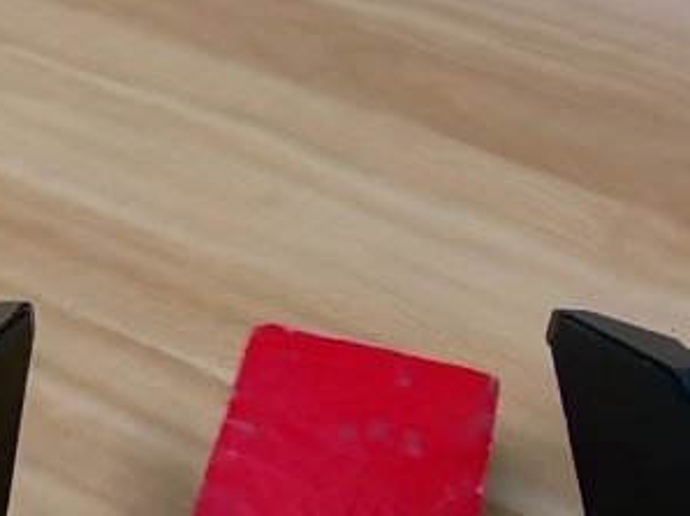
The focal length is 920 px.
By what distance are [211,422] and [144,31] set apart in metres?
0.114

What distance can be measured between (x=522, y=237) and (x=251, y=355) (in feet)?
0.261

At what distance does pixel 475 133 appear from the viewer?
0.217 metres

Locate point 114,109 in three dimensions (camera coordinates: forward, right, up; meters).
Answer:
(0.217, -0.056, 0.036)

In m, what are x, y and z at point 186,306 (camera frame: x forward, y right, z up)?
(0.185, -0.033, -0.010)

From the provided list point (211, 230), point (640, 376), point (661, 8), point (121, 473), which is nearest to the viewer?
point (640, 376)

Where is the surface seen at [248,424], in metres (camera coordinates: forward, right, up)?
(0.136, -0.015, -0.025)

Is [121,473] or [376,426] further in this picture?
[121,473]

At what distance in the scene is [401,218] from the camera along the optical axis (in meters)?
0.201

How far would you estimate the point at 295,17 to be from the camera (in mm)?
239

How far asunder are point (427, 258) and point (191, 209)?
2.06 inches

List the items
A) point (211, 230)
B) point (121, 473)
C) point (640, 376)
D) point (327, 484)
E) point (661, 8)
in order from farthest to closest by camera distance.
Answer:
point (661, 8), point (211, 230), point (121, 473), point (327, 484), point (640, 376)

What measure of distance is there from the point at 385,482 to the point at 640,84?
0.136m

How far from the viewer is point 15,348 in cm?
11.3

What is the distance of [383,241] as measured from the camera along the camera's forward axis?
198mm

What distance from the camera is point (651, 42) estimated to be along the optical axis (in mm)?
236

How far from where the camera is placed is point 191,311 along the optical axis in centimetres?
18.5

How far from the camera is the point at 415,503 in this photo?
13.0cm

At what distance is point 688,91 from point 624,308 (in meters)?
0.066

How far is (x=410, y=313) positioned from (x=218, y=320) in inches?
1.52

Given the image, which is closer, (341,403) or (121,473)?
(341,403)

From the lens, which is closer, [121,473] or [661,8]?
[121,473]

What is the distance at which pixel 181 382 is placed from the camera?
0.572 ft
